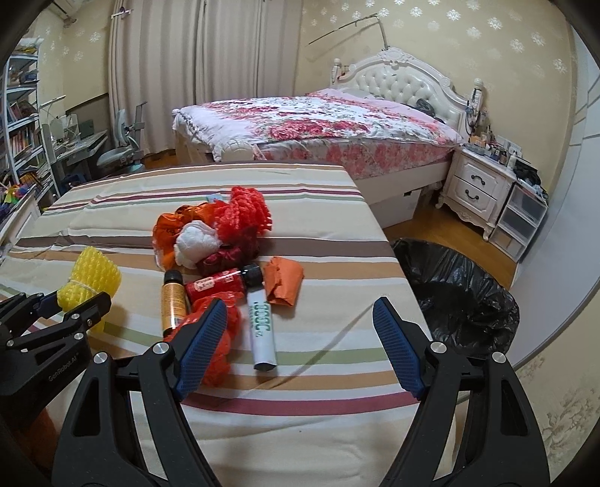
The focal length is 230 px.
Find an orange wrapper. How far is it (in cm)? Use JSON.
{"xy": [284, 274], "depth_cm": 20.1}
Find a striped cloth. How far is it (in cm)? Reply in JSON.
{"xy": [330, 418], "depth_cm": 12.0}
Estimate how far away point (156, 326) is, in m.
0.16
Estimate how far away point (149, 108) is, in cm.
190.1
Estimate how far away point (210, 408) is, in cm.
11.9
